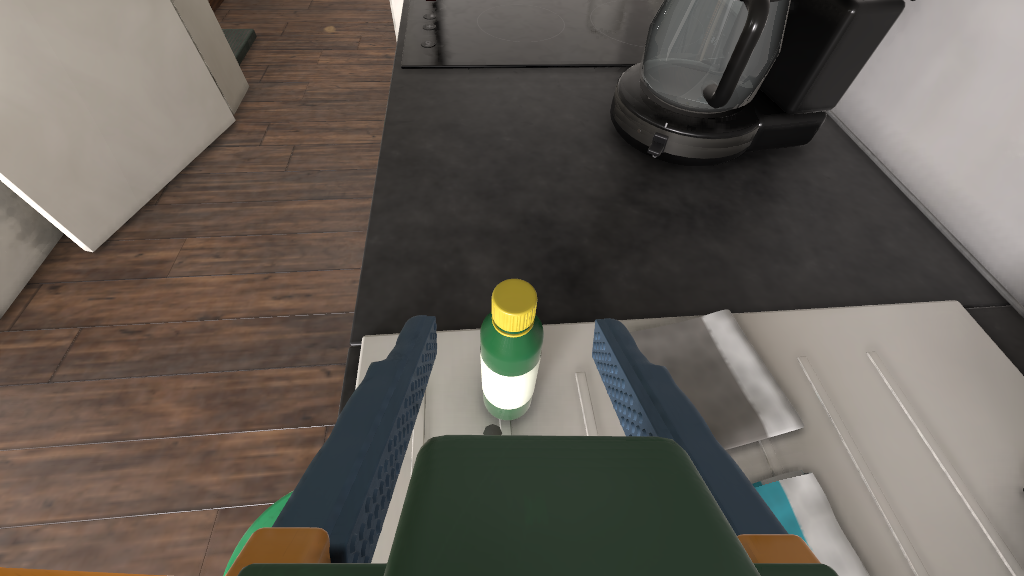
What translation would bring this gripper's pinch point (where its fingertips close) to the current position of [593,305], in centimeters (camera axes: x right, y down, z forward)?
(7.0, -0.4, 19.5)

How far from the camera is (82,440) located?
1.14m

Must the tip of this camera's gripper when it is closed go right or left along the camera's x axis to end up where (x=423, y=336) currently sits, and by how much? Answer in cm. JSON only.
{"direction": "left", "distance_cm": 3.2}

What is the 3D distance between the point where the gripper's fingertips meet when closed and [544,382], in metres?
0.15

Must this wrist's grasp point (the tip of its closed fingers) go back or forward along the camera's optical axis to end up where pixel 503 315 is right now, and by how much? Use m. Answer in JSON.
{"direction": "forward", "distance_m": 0.027}

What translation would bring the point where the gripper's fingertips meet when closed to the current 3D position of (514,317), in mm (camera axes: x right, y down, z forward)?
(0, -6, 26)

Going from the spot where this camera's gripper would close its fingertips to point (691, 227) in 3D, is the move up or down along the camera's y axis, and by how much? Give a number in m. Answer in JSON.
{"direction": "up", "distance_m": 0.081}

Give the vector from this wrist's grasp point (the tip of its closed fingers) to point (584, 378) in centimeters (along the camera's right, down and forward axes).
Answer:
(5.3, 4.9, 14.5)

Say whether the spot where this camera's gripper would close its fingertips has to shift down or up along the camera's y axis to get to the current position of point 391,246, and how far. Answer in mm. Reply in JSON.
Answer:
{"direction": "up", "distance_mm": 59}

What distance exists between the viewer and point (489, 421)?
292 millimetres

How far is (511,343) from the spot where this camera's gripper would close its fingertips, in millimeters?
44

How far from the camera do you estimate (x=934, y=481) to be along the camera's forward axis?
279 mm

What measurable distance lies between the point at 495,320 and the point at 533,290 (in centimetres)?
2.4

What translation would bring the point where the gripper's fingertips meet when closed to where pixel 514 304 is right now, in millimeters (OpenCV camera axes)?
(0, -12, 28)

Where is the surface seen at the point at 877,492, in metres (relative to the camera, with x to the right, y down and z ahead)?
(0.240, 0.134, 0.272)

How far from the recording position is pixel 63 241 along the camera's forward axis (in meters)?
1.55

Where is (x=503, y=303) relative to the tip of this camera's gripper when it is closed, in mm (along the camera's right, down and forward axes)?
(-5, -12, 28)

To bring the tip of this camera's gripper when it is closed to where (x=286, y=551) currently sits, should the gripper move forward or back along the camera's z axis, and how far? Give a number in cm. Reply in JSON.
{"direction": "back", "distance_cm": 10.3}

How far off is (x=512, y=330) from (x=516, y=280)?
2.5 cm

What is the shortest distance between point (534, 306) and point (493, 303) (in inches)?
0.77
